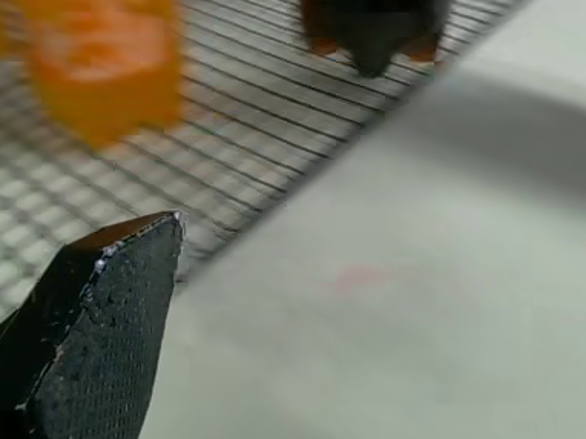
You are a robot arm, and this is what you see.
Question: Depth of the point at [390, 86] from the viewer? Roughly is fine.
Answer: Around 27 cm.

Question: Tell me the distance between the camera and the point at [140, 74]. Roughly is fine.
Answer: Around 22 cm.

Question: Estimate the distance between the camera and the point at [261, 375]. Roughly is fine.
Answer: Around 17 cm.

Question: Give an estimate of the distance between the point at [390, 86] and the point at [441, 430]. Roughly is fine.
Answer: Around 16 cm.

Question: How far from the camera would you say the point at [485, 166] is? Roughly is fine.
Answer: Around 22 cm.

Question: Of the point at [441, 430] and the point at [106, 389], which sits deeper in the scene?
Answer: The point at [441, 430].

